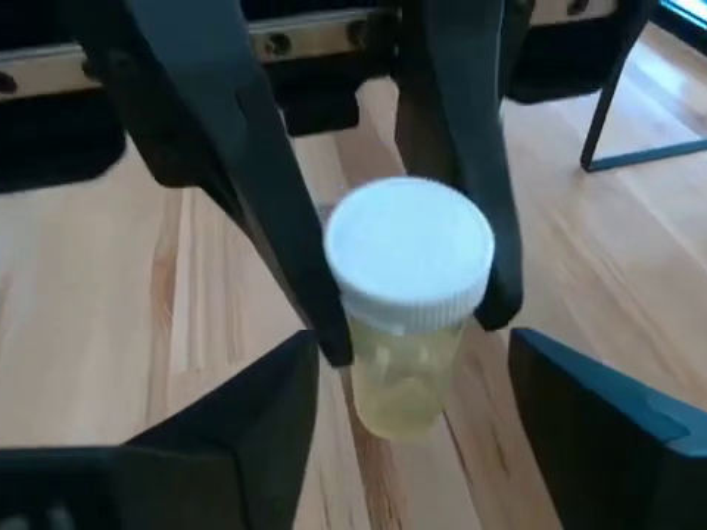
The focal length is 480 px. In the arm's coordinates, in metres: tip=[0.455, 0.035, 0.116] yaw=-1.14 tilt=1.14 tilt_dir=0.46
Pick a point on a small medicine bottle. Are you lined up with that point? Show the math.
Small medicine bottle: pixel (411, 236)
Where the gripper would land if lowered straight down: (422, 347)
Offset right in the picture ≈ -0.003 m
Offset up in the picture ≈ -0.005 m, ignoring height (the point only appears above the landing spot because of the viewpoint)
Picture right, in the arm's axes = (cos(yaw), sin(yaw)) = (cos(-1.14), sin(-1.14)) = (0.418, -0.909)
Picture up, in the arm's axes = (-sin(yaw), cos(yaw)) = (0.909, 0.418)
Move = offset right × picture right + offset up × picture up = -0.003 × (0.418, -0.909) + (-0.005) × (0.909, 0.418) = (-0.006, 0.001) m
Goal = tip + move = (0.455, 0.035) + (-0.006, 0.001) = (0.449, 0.036) m
Distance to move = √((-0.006)² + 0.001²) = 0.006 m
Lined up (within 0.02 m)? 0.006 < 0.02, so yes
